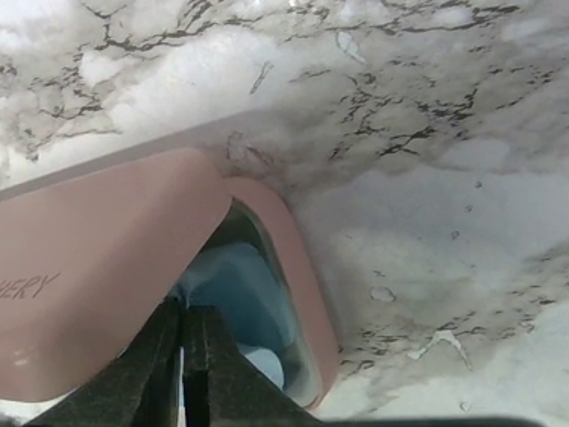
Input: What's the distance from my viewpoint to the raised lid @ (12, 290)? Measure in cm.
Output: 13.1 cm
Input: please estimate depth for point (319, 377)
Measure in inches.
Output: 6.6 in
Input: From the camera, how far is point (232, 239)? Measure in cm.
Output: 16.3 cm
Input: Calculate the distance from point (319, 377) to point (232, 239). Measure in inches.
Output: 1.8 in
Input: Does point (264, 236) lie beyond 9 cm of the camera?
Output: Yes
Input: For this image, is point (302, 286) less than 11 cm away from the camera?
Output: No
